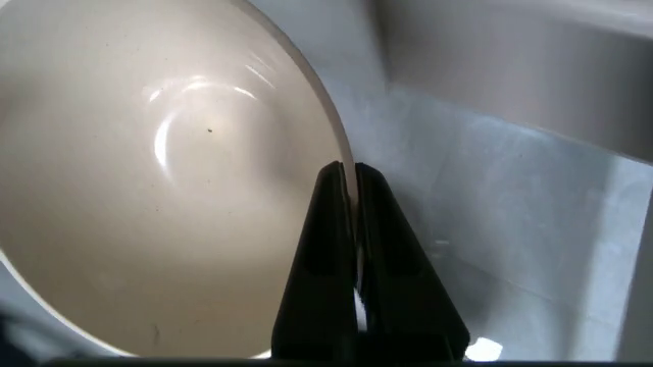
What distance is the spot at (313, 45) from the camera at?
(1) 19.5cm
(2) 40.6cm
(2)
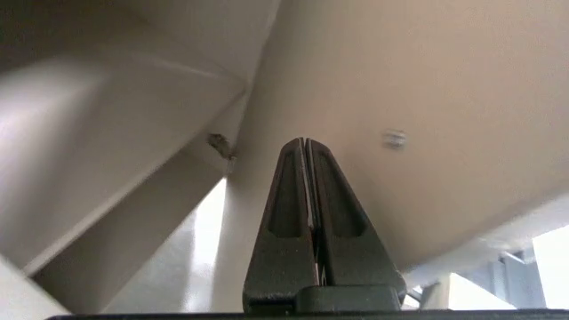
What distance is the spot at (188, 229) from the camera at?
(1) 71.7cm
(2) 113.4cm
(1)
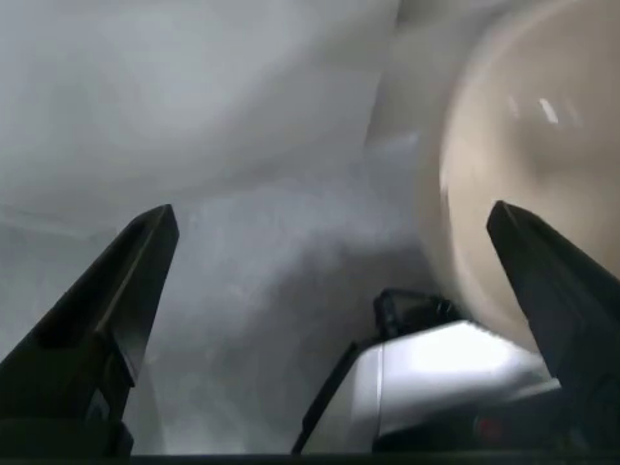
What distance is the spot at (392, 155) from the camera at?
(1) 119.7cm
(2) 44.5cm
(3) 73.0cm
(3)
